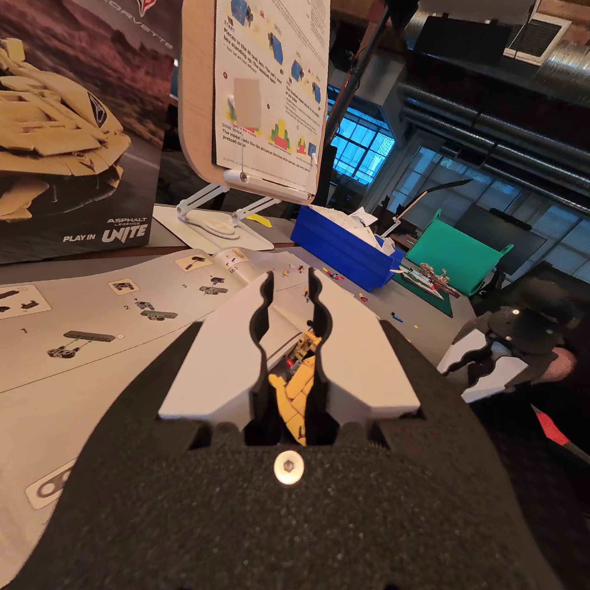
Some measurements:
Measure the straight-line distance from the point at column 531, row 554 to the point at column 453, row 336. Measure in cm. Tell me briefly.
=> 73 cm
What is the distance between the camera and the point at column 418, row 276 in cm? Tell me briefly.
=> Roughly 113 cm.
Out of the point at column 63, row 318 and the point at column 531, row 554, which one is the farther away? Tell me briefly.
=> The point at column 63, row 318 is further away.
Looking at this photo, what's the depth of the point at column 64, row 326 in cm? Tell me briefly.
=> Looks like 20 cm.
distance camera the point at column 514, row 373
Measure in cm. Tell me briefly.
=> About 31 cm.
Report the depth value at the point at column 453, row 336. Measure in cm. Tell me briefly.
=> Looks like 66 cm.
Give me the range from the camera to the point at column 14, row 551. Measure in cm. Tell me briefly.
=> Roughly 10 cm.
